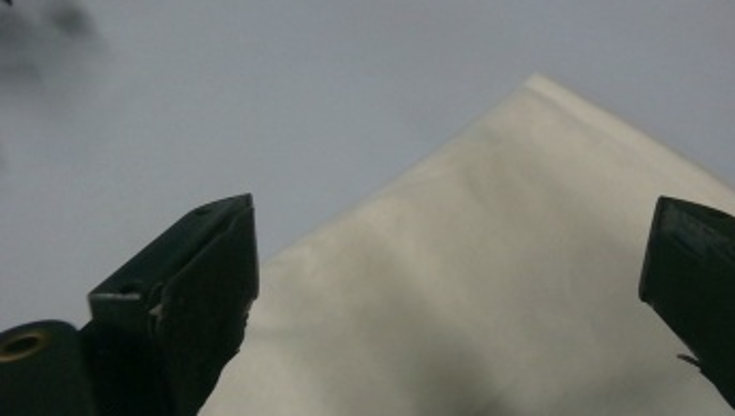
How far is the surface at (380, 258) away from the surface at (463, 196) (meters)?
It comes to 0.046 m.
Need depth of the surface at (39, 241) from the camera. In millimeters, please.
I'd estimate 231 mm.
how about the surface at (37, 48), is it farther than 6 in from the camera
Yes
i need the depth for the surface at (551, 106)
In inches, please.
Roughly 8.7 in.
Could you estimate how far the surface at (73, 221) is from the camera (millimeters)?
The camera is 233 mm from the surface at (73, 221).
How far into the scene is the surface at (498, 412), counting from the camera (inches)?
About 6.1 in.
